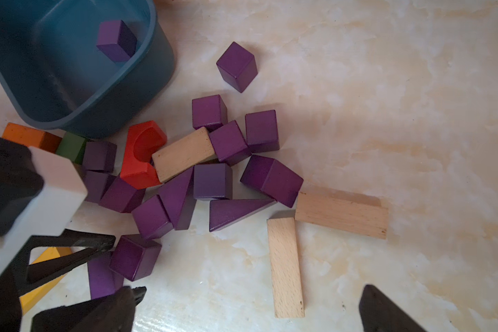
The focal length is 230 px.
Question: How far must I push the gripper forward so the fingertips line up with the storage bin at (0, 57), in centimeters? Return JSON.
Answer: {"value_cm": 21.4}

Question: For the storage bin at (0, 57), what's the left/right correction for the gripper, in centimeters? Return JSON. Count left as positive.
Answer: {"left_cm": 27.0}

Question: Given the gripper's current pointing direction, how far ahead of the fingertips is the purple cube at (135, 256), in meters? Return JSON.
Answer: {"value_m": 0.092}

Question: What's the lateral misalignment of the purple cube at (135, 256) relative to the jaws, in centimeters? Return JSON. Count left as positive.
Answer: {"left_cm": 10.0}

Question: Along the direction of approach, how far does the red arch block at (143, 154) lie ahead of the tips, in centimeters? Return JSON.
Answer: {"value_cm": 15.9}

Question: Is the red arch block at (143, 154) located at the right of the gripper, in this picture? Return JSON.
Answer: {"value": false}

